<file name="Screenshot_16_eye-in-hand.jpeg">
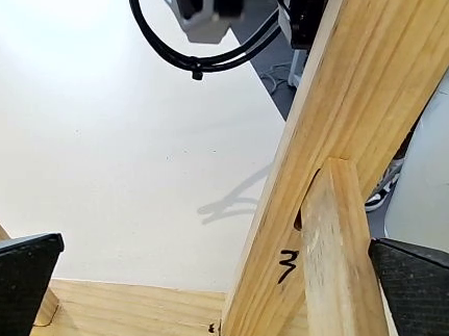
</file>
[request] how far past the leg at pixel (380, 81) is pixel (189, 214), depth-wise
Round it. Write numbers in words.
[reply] Sixteen centimetres
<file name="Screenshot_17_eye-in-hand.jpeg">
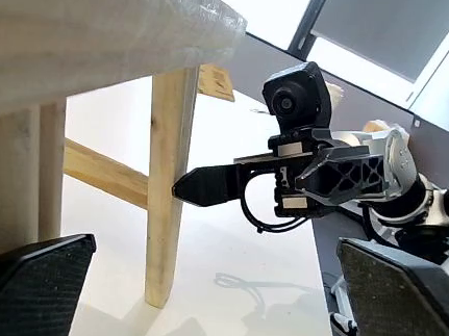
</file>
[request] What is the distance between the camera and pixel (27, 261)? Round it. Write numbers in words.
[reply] Six centimetres
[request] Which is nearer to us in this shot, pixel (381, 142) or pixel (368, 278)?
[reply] Pixel (368, 278)
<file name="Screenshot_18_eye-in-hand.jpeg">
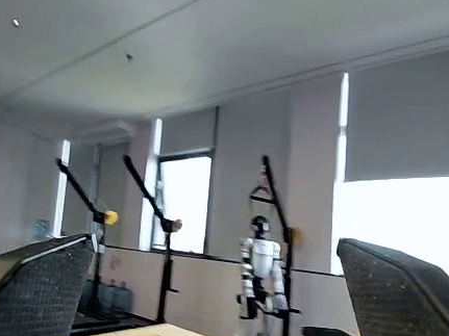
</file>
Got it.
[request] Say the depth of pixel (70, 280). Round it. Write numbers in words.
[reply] Eight centimetres
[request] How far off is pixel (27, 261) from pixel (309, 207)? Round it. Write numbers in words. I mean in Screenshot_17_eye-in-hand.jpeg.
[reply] Twenty-one centimetres
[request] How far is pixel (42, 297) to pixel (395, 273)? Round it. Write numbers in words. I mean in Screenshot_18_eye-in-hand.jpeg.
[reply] Eight centimetres
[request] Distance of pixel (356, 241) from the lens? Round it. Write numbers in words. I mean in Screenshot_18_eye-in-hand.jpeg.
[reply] Nine centimetres
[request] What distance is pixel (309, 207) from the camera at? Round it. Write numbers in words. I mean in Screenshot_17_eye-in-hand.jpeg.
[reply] Twenty-five centimetres
